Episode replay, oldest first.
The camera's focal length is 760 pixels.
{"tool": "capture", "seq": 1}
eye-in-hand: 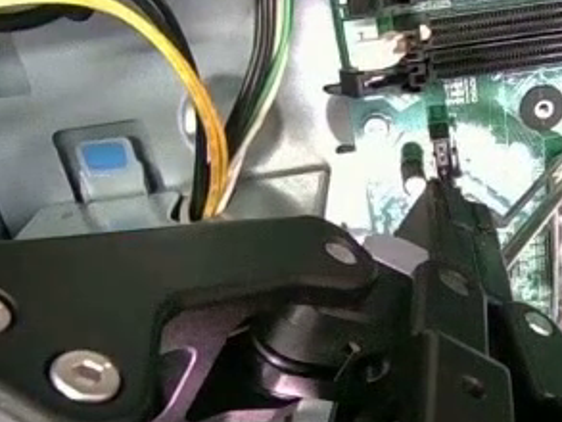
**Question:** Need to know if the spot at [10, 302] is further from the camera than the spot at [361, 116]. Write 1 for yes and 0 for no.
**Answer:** 0

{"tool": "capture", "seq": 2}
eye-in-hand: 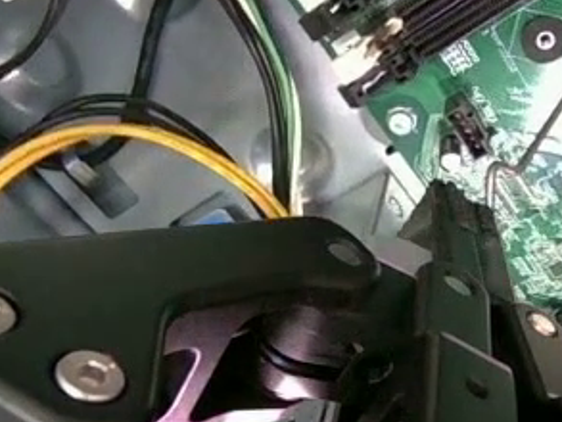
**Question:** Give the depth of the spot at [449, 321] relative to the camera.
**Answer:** 105 mm

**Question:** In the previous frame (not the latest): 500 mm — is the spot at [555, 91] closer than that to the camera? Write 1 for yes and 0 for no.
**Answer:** 1

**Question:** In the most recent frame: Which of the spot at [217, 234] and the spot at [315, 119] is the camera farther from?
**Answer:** the spot at [315, 119]

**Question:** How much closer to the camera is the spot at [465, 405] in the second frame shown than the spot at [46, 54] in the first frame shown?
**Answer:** 131 mm

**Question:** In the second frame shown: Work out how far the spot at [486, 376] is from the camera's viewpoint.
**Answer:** 92 mm

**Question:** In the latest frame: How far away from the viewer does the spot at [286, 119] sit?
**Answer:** 210 mm

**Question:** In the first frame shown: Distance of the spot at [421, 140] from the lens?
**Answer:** 200 mm

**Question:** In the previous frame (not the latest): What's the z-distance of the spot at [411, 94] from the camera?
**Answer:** 195 mm

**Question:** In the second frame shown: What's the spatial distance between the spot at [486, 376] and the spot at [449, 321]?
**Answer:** 14 mm

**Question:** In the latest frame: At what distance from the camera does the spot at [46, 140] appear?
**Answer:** 171 mm

